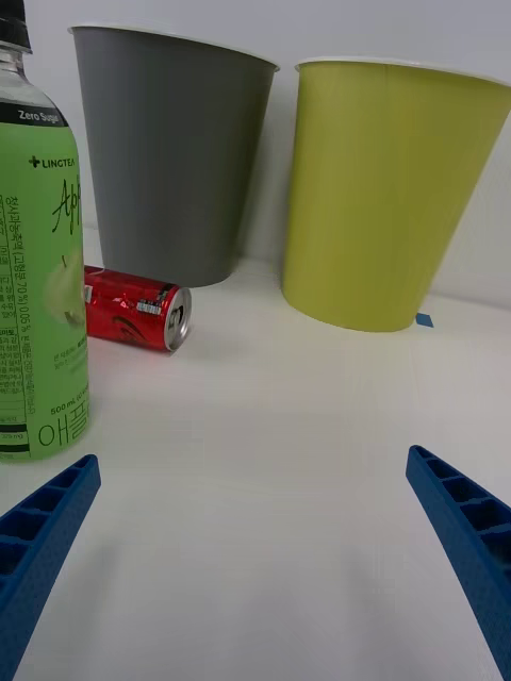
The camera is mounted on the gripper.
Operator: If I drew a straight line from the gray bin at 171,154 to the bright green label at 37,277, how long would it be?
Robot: 25.6 centimeters.
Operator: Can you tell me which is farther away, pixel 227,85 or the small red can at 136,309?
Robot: Pixel 227,85.
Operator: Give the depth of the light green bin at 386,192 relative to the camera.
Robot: 35.9 centimeters.
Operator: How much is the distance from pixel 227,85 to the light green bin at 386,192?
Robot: 16.9 centimeters.
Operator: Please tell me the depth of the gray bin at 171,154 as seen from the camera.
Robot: 38.4 centimeters.
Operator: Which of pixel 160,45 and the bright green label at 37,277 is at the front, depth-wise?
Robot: The bright green label at 37,277.
